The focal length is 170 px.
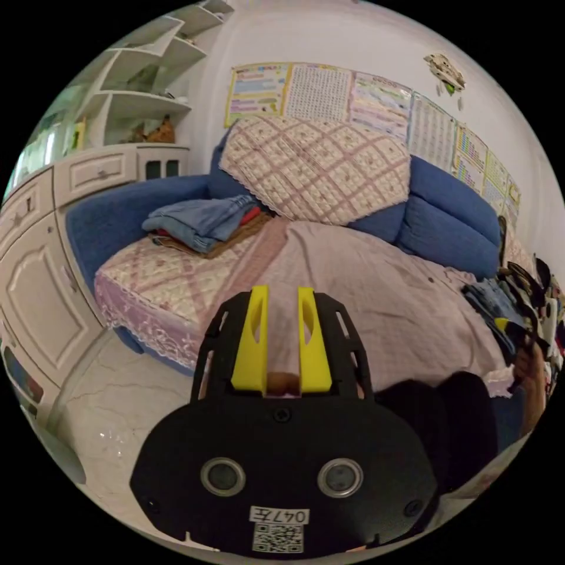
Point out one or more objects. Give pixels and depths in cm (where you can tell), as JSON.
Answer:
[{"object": "quilted cushion", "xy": [318, 168], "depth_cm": 93.4}, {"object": "skirt", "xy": [485, 297]}]

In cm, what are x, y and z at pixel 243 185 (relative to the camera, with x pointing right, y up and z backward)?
(-28.9, 69.4, -99.2)

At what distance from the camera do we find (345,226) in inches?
42.17

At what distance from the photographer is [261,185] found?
1012 millimetres

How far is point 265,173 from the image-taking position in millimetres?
983

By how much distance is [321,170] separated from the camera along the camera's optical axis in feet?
3.07

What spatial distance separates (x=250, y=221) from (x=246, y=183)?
12.25 inches

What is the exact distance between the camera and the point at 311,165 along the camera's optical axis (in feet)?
3.07

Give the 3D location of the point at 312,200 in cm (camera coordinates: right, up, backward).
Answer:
(18.0, 58.9, -103.7)

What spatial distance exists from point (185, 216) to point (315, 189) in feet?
2.69

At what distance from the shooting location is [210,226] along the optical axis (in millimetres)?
745

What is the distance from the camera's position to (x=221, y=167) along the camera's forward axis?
3.053 feet

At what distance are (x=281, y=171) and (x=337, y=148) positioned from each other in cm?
42.3

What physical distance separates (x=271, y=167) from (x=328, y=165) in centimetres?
38.3

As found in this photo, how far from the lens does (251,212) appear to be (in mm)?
984
